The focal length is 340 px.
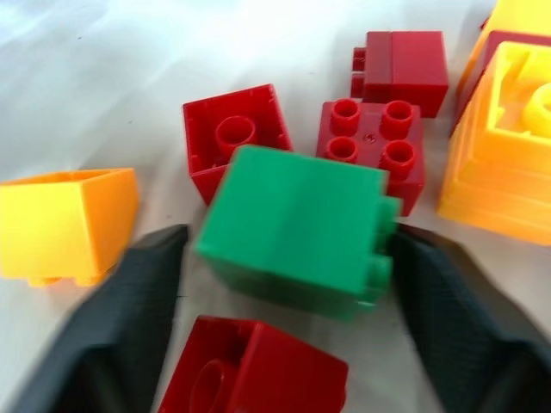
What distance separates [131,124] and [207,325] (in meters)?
0.101

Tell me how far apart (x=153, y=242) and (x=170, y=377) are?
0.125 feet

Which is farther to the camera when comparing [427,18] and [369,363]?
[427,18]

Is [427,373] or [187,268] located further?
[187,268]

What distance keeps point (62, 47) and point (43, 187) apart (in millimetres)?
128

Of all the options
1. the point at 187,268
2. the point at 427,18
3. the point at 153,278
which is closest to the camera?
the point at 153,278

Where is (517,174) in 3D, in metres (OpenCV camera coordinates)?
(0.060, -0.008, 0.081)

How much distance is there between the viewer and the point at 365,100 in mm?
123

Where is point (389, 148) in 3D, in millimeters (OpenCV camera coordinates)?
(33, -16, 94)

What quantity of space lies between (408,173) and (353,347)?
0.160 feet

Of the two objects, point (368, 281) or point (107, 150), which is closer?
point (368, 281)

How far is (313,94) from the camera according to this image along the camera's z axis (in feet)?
0.462

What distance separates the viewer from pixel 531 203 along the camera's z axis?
8.6 cm

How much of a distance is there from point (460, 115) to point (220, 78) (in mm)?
99

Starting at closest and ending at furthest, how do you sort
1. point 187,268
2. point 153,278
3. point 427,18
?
1. point 153,278
2. point 187,268
3. point 427,18

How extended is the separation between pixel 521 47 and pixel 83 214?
120 millimetres

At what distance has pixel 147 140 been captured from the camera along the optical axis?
138 mm

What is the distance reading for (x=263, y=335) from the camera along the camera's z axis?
6.8cm

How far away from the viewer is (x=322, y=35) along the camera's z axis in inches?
6.29

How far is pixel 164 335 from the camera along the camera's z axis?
0.270ft

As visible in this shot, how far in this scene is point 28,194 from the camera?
8.7 cm

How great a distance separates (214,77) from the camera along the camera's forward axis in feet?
0.508

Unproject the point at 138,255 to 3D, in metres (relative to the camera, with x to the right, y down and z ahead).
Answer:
(-0.031, 0.012, 0.080)
